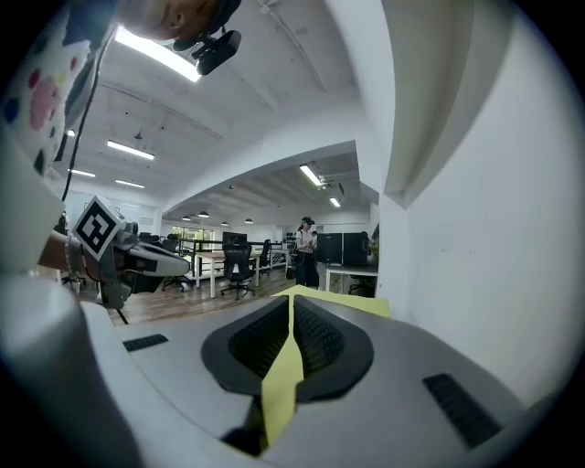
Q1. I need to know: is the spot at pixel [255, 110] nearer the camera than the spot at pixel [350, 200] is?
A1. yes

Q2. What distance separates the spot at pixel [246, 209] from the camera? A rough figure will do.
A2. I'd estimate 641 centimeters.

Q3. Tell me the distance from the viewpoint to the spot at pixel [414, 264]. A rough figure will do.
A3. The depth is 71 centimeters.

Q4. how far away is the spot at pixel [263, 249] from the camera in this shot
A rough figure will do.
A4. I'd estimate 432 centimeters.

Q5. What's the distance from my viewpoint to the spot at pixel [343, 136]? A rough figure will do.
A5. Looks like 132 centimeters.

